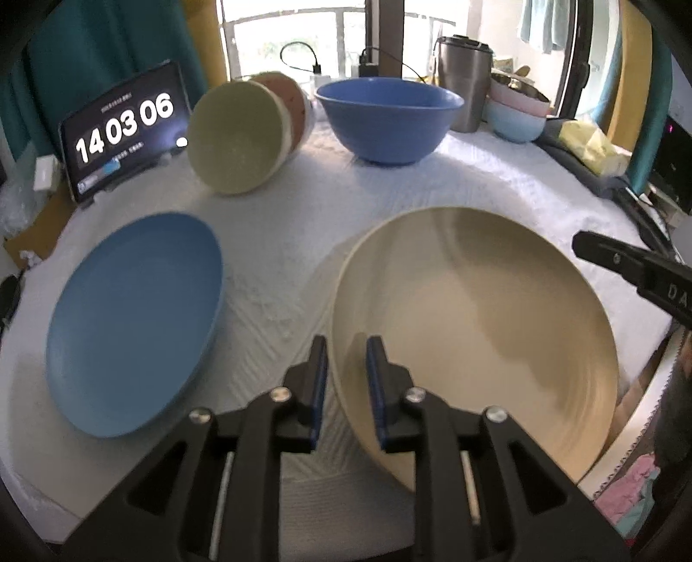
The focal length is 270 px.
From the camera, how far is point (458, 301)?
16.2cm

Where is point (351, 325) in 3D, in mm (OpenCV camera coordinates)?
(4, 24, 134)

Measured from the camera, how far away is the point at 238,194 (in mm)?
244

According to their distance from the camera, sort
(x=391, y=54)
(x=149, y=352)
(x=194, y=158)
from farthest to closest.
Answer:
1. (x=391, y=54)
2. (x=194, y=158)
3. (x=149, y=352)

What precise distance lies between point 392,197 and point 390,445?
0.694 ft

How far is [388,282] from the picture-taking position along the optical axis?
158 mm

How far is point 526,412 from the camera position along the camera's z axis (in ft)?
0.365

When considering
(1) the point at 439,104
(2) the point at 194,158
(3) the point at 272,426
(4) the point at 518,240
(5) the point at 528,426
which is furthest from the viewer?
(1) the point at 439,104

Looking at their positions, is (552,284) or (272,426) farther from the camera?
(552,284)

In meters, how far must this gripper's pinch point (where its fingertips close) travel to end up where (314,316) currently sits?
0.038

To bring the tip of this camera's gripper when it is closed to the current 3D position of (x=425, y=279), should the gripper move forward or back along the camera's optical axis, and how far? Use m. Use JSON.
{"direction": "forward", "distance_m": 0.038}

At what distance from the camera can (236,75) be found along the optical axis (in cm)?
131.7

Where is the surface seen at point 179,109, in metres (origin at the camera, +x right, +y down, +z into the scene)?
(-0.265, -0.273, 0.300)

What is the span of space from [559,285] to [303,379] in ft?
0.597

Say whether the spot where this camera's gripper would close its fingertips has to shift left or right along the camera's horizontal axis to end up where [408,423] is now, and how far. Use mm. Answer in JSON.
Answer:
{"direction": "right", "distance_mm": 20}

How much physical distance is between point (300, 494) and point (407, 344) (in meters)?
0.102

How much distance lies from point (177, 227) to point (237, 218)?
5.5 cm

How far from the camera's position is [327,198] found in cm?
23.4

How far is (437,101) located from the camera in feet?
0.845

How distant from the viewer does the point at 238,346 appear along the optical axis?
5.81 inches

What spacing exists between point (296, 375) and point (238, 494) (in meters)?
0.053

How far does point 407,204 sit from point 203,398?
0.715 feet

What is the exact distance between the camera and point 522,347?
13.9 centimetres

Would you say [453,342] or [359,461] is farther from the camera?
[453,342]

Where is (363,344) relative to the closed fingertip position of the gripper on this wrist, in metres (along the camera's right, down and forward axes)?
(0.010, -0.001, 0.005)

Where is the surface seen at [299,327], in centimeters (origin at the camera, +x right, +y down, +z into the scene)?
(-2.7, 3.0, 15.7)
